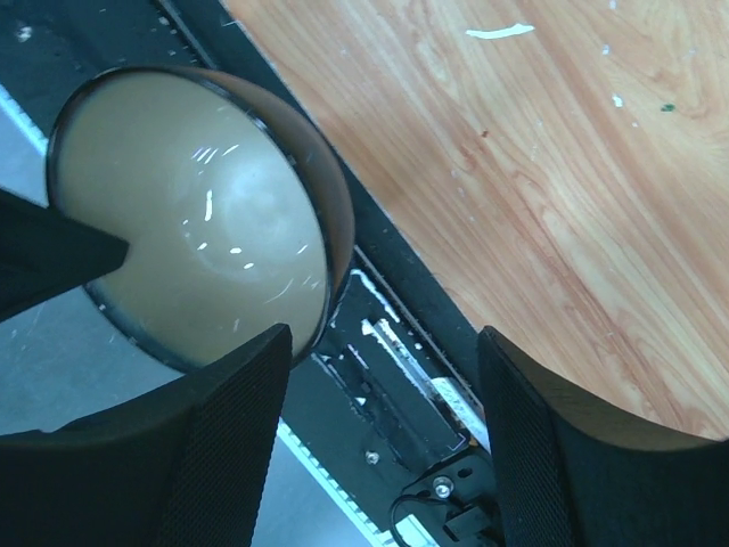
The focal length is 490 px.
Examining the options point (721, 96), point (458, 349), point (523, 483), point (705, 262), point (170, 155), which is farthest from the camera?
point (458, 349)

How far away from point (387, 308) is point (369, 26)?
0.536ft

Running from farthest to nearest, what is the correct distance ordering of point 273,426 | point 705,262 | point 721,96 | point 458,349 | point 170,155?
point 458,349, point 705,262, point 721,96, point 170,155, point 273,426

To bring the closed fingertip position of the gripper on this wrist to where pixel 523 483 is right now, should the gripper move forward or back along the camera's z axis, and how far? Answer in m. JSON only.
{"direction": "back", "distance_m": 0.062}

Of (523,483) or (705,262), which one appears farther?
(705,262)

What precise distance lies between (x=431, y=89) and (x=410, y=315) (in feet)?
0.442

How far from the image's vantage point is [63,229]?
0.645ft

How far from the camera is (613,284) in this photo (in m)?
0.269

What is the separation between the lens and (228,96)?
0.530 feet

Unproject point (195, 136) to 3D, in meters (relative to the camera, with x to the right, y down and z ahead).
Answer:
(-0.068, -0.056, 0.203)

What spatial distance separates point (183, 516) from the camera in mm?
78

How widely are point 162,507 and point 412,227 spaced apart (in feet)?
0.771

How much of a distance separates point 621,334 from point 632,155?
0.102 metres

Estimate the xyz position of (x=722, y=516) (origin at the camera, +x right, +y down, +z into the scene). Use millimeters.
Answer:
(29, 20, 37)

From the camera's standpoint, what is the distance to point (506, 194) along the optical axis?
27.2 cm

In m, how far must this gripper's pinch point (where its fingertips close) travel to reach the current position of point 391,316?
0.163

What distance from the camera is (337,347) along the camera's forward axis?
32.6 cm

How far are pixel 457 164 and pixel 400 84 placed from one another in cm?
5.4

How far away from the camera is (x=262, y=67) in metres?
0.291

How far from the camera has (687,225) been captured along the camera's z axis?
0.250 metres

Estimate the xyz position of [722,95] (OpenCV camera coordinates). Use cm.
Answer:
(18.0, -9.0, 23.0)

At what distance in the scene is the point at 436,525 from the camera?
13.43 inches

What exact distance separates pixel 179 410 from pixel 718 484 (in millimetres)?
75

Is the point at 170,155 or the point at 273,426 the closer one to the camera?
the point at 273,426

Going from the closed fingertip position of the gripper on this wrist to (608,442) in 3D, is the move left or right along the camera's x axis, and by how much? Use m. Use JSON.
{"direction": "right", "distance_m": 0.024}

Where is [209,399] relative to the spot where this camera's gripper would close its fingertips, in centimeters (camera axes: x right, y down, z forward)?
(-3.3, 0.4, -6.0)

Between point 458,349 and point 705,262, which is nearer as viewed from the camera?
point 705,262
